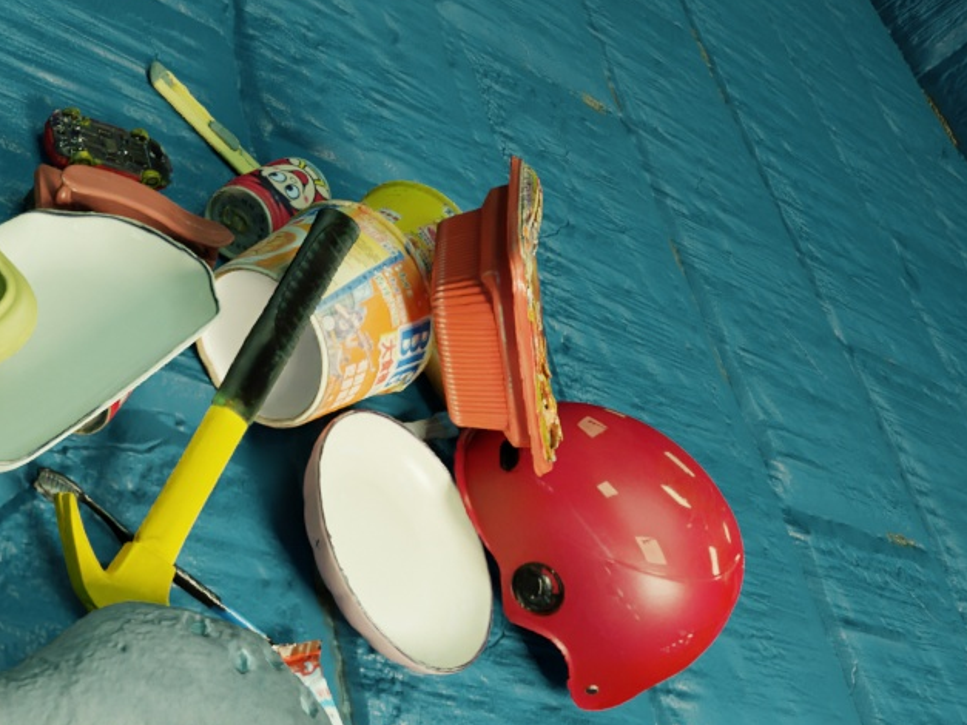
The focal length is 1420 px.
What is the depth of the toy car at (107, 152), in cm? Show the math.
Edge pixels: (43, 131), (170, 161)
True span across the line of sight ≈ 9.6 cm
Apparent span = √((170 - 43)² + (161 - 131)²) = 130 px
Depth = focal length × true span / apparent span = 1420 × 9.6 / 130 = 104.9 cm
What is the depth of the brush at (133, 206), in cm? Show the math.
Edge pixels: (34, 177), (232, 240)
True span across the line of sight ≈ 14.4 cm
Apparent span = √((232 - 34)² + (240 - 177)²) = 208 px
Depth = focal length × true span / apparent span = 1420 × 14.4 / 208 = 98.3 cm
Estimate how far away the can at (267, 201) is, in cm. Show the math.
Edge pixels: (220, 255), (329, 188)
True span across the line of sight ≈ 10.0 cm
Apparent span = √((329 - 220)² + (255 - 188)²) = 128 px
Depth = focal length × true span / apparent span = 1420 × 10.0 / 128 = 110.9 cm
